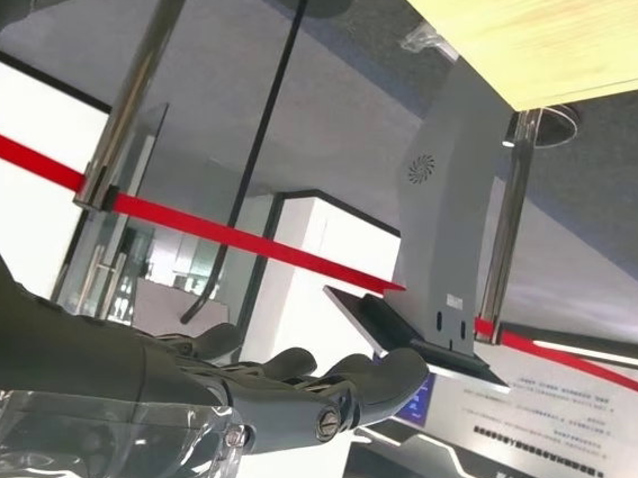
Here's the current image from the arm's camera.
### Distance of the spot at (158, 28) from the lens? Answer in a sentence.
Relative to the camera, the spot at (158, 28) sits at a depth of 1.20 m.

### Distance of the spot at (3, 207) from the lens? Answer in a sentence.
Relative to the camera, the spot at (3, 207) sits at a depth of 2.62 m.

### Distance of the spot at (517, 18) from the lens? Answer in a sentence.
Relative to the camera, the spot at (517, 18) sits at a depth of 0.40 m.

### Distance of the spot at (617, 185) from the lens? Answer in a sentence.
Relative to the camera, the spot at (617, 185) sits at a depth of 2.32 m.

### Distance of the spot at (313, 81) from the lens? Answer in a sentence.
Relative to the camera, the spot at (313, 81) sits at a depth of 2.06 m.

